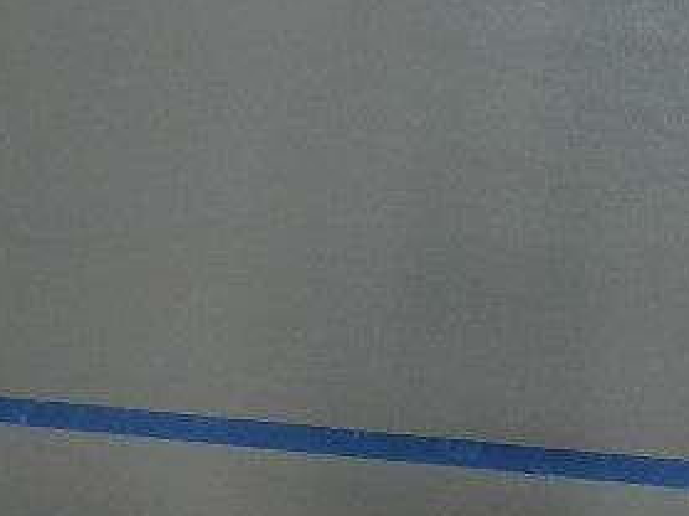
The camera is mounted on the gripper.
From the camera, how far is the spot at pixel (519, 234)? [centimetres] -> 42.3 centimetres
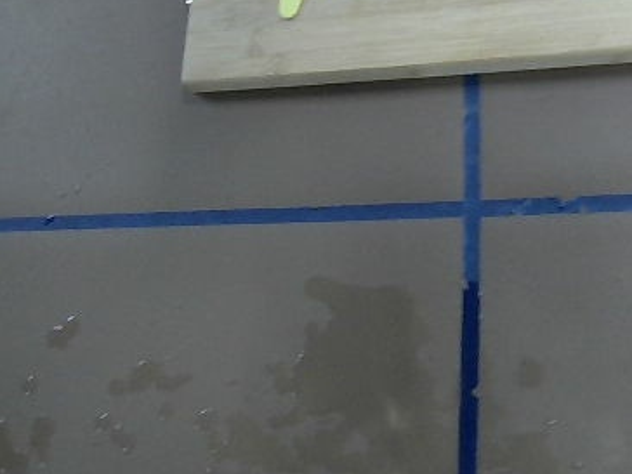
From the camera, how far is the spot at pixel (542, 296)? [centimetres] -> 43.5 centimetres
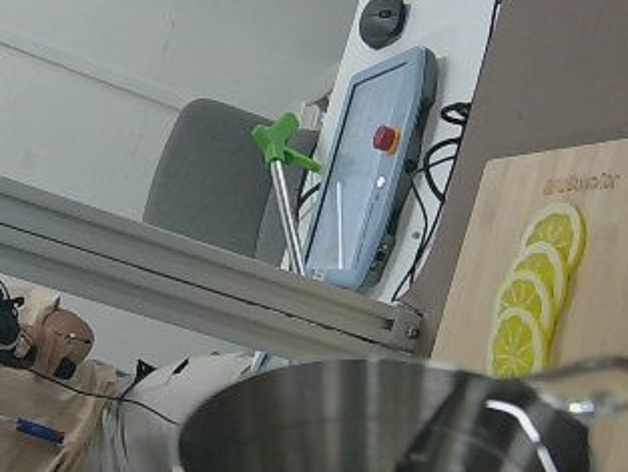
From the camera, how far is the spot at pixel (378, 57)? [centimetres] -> 132.3 centimetres
